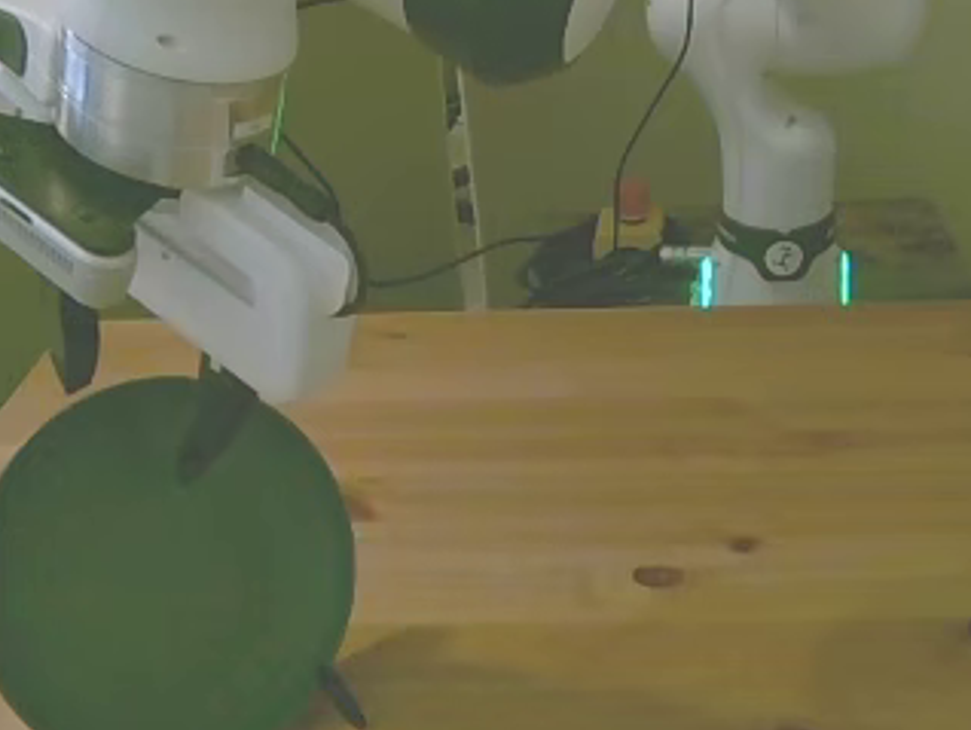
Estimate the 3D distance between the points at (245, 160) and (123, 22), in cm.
6.7
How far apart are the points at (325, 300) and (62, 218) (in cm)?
13.8
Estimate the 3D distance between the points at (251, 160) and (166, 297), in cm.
8.1
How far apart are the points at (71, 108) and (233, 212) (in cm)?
6.7
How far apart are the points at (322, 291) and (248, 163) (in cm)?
5.6
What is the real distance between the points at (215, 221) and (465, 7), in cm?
12.8
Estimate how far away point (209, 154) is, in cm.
45.1
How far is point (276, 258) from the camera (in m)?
0.457
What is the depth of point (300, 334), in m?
0.471
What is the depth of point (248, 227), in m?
0.459
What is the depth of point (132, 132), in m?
0.438
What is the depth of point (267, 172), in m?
0.458
